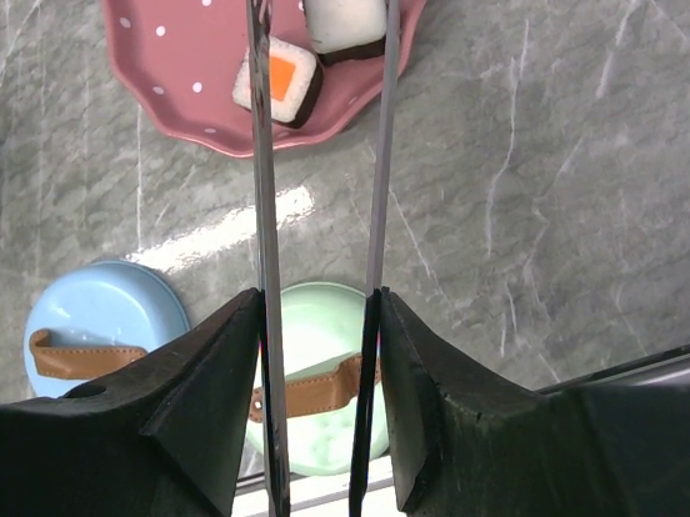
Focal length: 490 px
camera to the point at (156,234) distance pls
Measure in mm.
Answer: 312 mm.
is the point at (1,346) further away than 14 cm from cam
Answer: Yes.
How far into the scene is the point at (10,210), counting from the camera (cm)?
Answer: 33.1 cm.
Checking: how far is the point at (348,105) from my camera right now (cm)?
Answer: 26.9 cm.
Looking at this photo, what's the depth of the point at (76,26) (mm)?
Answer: 317 mm.
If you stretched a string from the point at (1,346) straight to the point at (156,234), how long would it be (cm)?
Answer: 14.4 cm.
